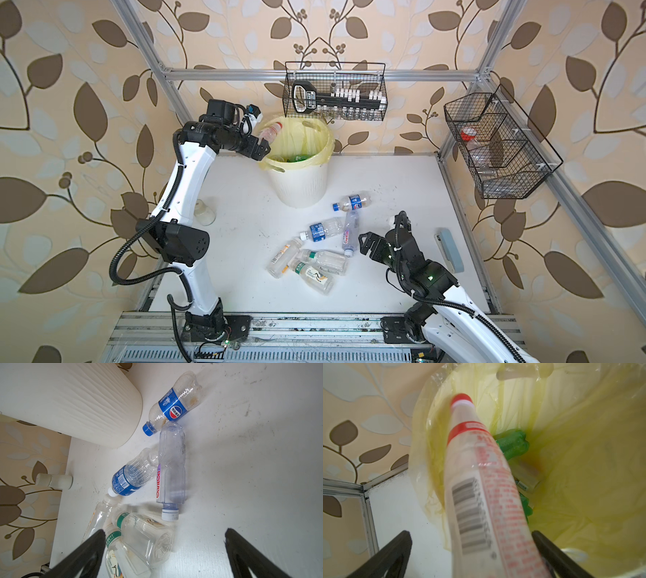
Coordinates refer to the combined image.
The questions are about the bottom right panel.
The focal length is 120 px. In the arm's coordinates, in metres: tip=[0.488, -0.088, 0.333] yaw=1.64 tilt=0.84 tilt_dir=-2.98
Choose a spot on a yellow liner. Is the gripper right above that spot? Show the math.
Yellow liner: at (579, 454)
Where the gripper would land: (479, 524)
Offset right in the image ≈ 0.194 m
Offset up in the image ≈ 0.116 m
Image right, in the arm's axes = (cos(yaw), sin(yaw)) = (cos(1.64), sin(1.64)) = (-0.069, 0.998)
Image up, in the arm's axes = (-sin(yaw), cos(yaw)) = (-0.998, -0.069)
Move = offset right * image right + offset up * image up = 0.194 * (-0.069, 0.998) + 0.116 * (-0.998, -0.069) = (-0.129, 0.186) m
Goal = tip + move = (0.488, -0.088) + (-0.129, 0.186) = (0.359, 0.098) m
Length of the move = sqrt((-0.129)^2 + 0.186^2) = 0.226 m
Lined up (within 0.02 m)? 0.226 >= 0.02, so no
